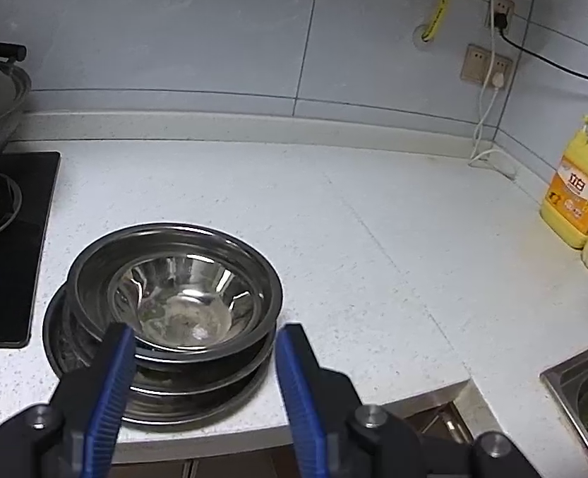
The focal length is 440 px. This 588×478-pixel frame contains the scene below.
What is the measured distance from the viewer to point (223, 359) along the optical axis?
1.033ft

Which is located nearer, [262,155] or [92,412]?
[92,412]

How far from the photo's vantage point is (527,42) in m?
0.890

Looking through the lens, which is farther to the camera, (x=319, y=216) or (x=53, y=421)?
(x=319, y=216)

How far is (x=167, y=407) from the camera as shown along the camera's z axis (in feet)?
0.983

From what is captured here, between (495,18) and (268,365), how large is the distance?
2.914 ft

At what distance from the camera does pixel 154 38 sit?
2.070ft

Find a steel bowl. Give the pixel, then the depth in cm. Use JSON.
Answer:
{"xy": [183, 301], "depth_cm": 39.5}

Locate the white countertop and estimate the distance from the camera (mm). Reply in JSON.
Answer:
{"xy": [390, 253], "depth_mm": 592}

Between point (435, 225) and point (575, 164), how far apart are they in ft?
1.213

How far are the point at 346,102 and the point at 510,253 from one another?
42.6 cm

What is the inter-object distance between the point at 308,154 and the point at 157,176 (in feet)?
0.976

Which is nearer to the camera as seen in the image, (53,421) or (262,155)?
(53,421)

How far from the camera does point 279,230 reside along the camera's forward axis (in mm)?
577

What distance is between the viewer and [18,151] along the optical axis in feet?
1.959

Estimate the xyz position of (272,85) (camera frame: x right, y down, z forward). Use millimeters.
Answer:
(-33, -279, 757)

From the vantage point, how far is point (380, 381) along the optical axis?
40.4 centimetres

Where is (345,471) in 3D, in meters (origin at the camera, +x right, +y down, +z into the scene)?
(0.011, 0.043, 0.072)

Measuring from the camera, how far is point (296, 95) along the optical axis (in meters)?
0.788
